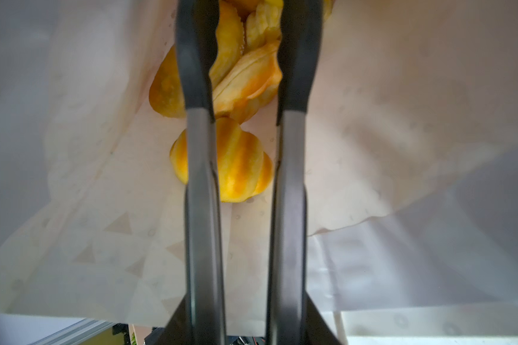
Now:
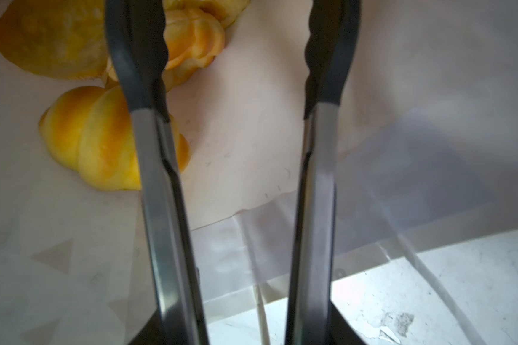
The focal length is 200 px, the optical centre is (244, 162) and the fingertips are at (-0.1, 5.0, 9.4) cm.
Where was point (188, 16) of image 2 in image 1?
[266, 51]
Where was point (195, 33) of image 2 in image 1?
[274, 64]
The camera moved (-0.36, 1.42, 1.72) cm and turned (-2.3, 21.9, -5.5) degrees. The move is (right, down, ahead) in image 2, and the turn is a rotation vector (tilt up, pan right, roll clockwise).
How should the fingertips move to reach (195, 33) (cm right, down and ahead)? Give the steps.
Same point in image 1: (274, 64)
Lens distortion: small, but non-square pixels can throw off triangulation
Estimated depth ≈ 17.1 cm
Right of the camera ≈ -4.2 cm
Down from the camera ≈ -10.4 cm
From the fingertips = (right, down, depth) - fingertips = (-4.2, -10.4, 17.1) - (-0.1, 5.0, 9.4) = (-4.1, -15.4, 7.7) cm
Between the fingers? no
